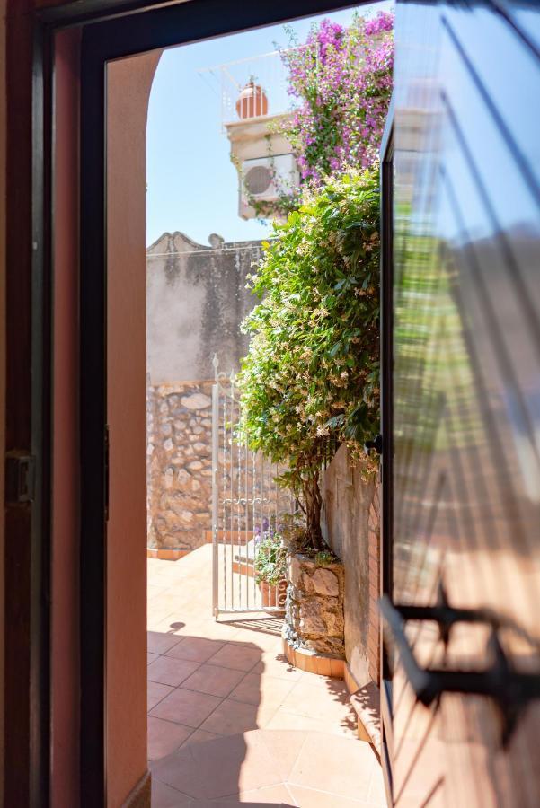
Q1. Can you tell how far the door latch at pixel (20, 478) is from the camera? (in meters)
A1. 1.795 meters

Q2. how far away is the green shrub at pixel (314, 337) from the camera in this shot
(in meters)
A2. 3.437 meters

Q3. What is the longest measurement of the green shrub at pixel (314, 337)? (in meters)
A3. 1.865 meters

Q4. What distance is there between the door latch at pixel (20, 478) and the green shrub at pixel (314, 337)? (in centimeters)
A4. 193.7 centimeters

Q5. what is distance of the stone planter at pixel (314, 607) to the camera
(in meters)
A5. 3.823 meters

